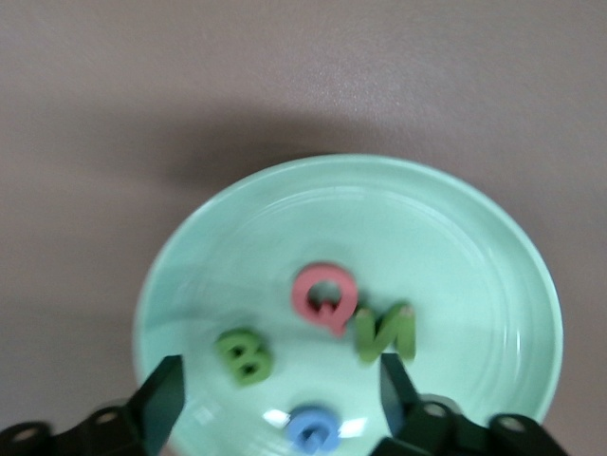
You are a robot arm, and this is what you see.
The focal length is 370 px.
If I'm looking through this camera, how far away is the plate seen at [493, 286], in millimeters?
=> Approximately 178 mm
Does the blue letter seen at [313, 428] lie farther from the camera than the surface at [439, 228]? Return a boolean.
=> True
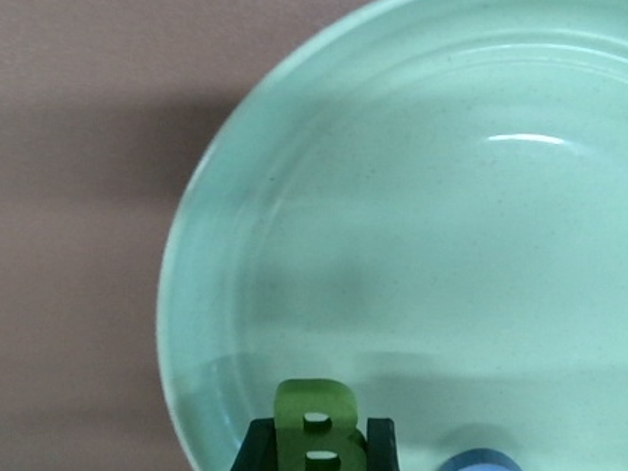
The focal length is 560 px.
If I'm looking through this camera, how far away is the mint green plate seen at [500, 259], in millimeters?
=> Approximately 161 mm
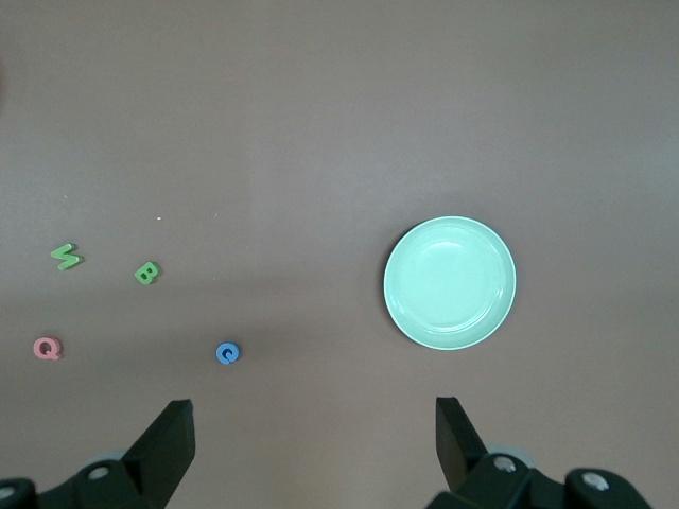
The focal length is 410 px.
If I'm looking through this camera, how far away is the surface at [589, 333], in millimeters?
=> Approximately 641 mm
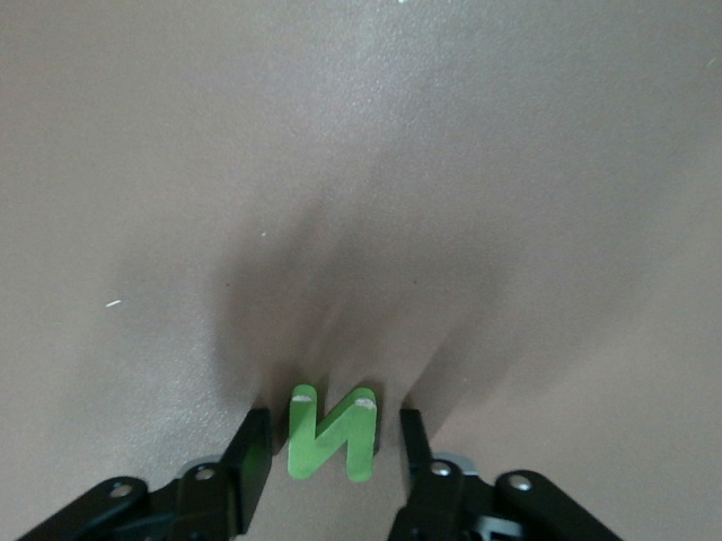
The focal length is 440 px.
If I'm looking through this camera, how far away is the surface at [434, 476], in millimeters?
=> Approximately 111 mm
